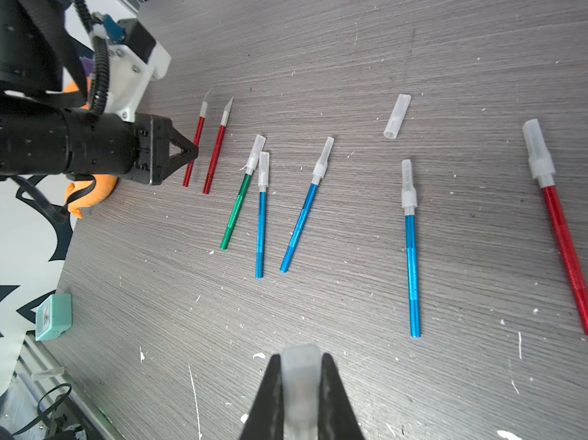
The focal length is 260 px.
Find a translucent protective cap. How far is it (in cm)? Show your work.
Location: (264, 154)
Endpoints: (262, 191), (264, 152)
Span in pixels = sqrt((264 - 262)**2 + (191 - 152)**2) = 39 px
Real span ~ 4.8 cm
Distance from the camera = focal length * real span / span in pixels = 260 * 4.8 / 39 = 32.0 cm
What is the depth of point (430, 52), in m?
0.26
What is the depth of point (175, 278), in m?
0.37
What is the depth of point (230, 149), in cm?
36.8
